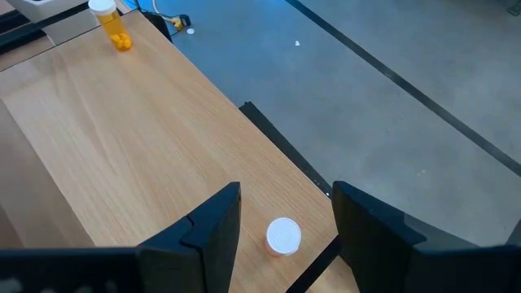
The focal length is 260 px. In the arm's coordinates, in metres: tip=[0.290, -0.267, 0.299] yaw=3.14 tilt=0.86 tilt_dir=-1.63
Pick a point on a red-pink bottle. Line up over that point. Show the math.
Red-pink bottle: pixel (284, 236)
Where the gripper would land: (272, 235)
Gap right in the picture ≈ 0.010 m
Gap up in the picture ≈ -0.001 m
Picture right, in the arm's axes = (cos(yaw), sin(yaw)) = (cos(3.14), sin(3.14)) = (-1.000, 0.002)
Picture up, in the arm's axes = (-sin(yaw), cos(yaw)) = (-0.002, -1.000)
Move = gap right × picture right + gap up × picture up = 0.010 × (-1.000, 0.002) + (-0.001) × (-0.002, -1.000) = (-0.010, 0.001) m
New position = tip + move = (0.290, -0.267) + (-0.010, 0.001) = (0.280, -0.266) m
Distance to move = √((-0.010)² + 0.001²) = 0.010 m
Lined up already (within 0.02 m)? 0.010 < 0.02, so yes
